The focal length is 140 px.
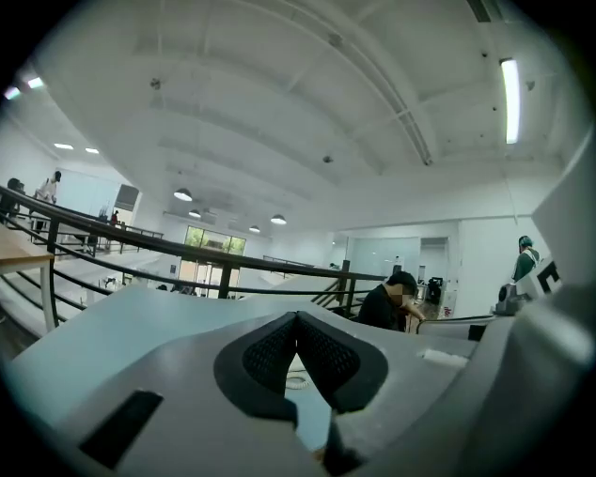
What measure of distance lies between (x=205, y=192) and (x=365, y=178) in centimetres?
616.4

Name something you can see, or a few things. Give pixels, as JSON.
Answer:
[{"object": "cord", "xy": [296, 381]}]

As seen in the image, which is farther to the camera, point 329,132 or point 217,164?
point 217,164

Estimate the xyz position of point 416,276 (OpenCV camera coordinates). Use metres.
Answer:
(3.586, 1.152, 3.469)

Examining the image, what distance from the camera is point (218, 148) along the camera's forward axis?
3.350m

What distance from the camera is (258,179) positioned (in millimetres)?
4566

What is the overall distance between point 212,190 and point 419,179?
6.906 m

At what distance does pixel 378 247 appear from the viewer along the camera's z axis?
183.72 inches

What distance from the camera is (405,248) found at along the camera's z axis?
12.894ft

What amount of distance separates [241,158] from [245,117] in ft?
4.619

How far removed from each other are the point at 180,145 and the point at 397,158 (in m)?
5.876

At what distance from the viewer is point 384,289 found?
3.459ft

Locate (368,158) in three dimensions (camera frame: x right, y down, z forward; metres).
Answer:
(1.682, -1.911, 2.896)

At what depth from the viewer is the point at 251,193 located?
18.127ft

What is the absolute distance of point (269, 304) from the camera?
35.48 inches

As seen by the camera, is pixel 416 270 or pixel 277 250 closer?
pixel 416 270

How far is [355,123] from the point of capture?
219.9 centimetres

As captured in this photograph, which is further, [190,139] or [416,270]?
[416,270]
